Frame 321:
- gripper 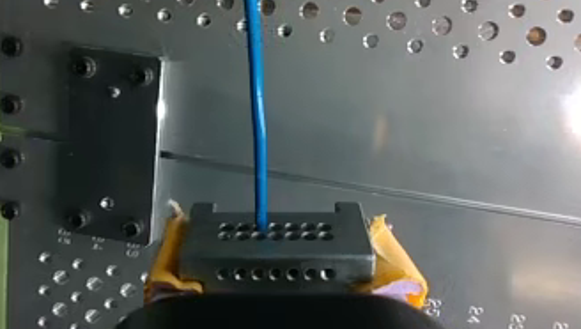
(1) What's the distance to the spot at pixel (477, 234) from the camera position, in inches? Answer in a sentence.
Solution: The spot at pixel (477, 234) is at a depth of 10.3 inches.
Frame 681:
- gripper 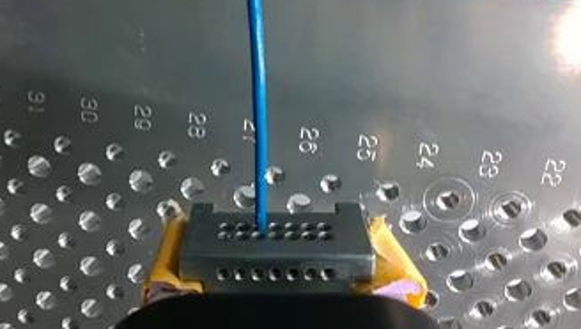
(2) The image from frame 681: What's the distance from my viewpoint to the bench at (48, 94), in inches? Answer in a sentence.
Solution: From the lens, the bench at (48, 94) is about 7.4 inches away.
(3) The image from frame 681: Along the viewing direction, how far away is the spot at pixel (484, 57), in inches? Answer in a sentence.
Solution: The range from the camera to the spot at pixel (484, 57) is 6.6 inches.
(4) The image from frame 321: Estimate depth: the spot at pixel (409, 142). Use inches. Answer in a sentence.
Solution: The spot at pixel (409, 142) lies at roughly 10.1 inches from the camera.
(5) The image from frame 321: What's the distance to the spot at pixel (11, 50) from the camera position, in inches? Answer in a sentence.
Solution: The spot at pixel (11, 50) lies at roughly 10.7 inches from the camera.
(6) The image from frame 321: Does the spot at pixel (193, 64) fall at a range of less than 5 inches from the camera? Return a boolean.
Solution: false
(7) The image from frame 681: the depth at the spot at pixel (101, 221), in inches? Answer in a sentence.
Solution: The spot at pixel (101, 221) sits 8.0 inches from the camera.
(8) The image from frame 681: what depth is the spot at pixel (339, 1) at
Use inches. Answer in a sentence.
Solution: The depth at the spot at pixel (339, 1) is 6.6 inches.
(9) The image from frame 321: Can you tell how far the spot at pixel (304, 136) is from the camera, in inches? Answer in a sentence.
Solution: The distance between the lens and the spot at pixel (304, 136) is 10.3 inches.
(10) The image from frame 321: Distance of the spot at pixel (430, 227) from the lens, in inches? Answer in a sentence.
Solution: The camera sees the spot at pixel (430, 227) at a depth of 10.4 inches.
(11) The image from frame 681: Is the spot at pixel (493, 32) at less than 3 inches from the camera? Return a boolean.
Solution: false
